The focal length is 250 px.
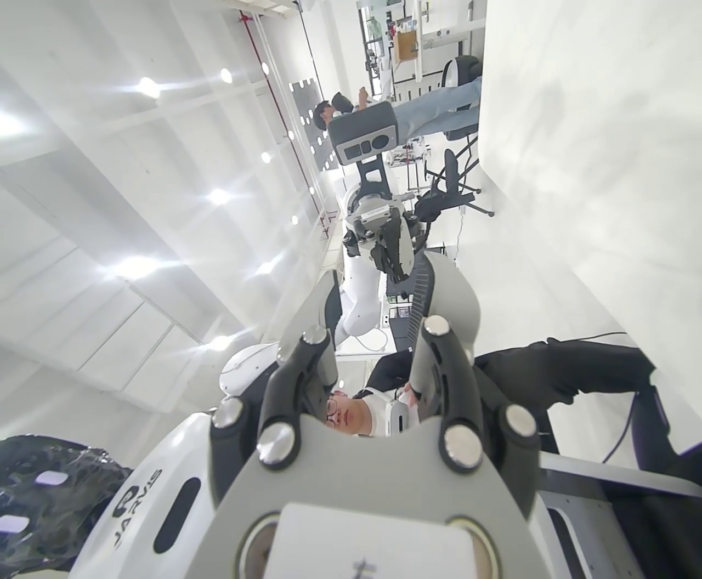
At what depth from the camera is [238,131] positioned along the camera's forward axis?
174.56 inches

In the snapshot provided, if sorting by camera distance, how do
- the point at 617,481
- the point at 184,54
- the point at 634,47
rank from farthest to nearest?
the point at 184,54, the point at 617,481, the point at 634,47

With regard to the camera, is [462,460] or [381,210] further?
[381,210]

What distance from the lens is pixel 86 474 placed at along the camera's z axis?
34.1 cm

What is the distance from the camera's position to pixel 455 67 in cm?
218.1

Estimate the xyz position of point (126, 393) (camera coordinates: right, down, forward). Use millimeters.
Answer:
(-3059, 1530, 3052)

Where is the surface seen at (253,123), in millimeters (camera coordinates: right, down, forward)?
(-2298, -2855, 4729)

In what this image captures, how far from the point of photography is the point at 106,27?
2946mm

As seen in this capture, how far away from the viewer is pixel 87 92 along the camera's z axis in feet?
9.178

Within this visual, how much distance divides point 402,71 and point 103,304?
4.437 meters

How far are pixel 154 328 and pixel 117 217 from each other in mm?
1509

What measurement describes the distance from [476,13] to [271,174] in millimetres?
4173

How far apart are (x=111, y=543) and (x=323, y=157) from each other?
6907 millimetres

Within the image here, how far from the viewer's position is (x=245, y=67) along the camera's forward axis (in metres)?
4.711

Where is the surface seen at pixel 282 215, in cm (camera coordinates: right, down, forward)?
(-192.1, -119.4, 523.5)

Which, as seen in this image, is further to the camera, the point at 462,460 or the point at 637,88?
the point at 637,88

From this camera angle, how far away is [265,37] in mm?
4991

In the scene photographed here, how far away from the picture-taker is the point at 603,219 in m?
0.179

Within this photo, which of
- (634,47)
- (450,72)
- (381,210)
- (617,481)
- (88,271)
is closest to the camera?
(634,47)

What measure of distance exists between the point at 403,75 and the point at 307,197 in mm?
3945

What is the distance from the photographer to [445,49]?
2.513 metres

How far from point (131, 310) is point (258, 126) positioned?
12.665 feet

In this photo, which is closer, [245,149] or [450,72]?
[450,72]
